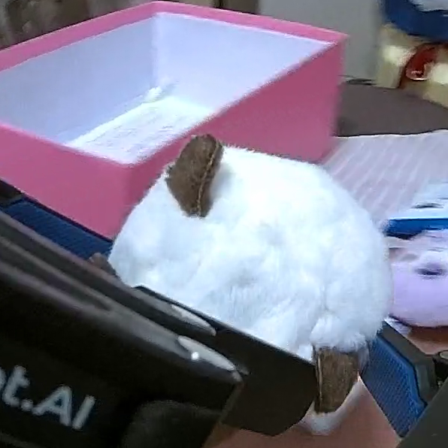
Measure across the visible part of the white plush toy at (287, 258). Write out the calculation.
True size ≈ 5.9 cm
Edges: (152, 188), (388, 312)
Size in pixels = sqrt((388 - 152)^2 + (312 - 188)^2) = 267 px
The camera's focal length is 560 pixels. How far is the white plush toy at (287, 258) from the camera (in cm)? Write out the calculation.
Distance from the camera = focal length * true size / size in pixels = 560 * 5.9 / 267 = 12.4 cm
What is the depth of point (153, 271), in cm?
11.6
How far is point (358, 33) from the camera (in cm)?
108.8
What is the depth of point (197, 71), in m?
0.544
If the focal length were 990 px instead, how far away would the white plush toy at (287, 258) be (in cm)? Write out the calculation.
Distance from the camera = focal length * true size / size in pixels = 990 * 5.9 / 267 = 21.9 cm
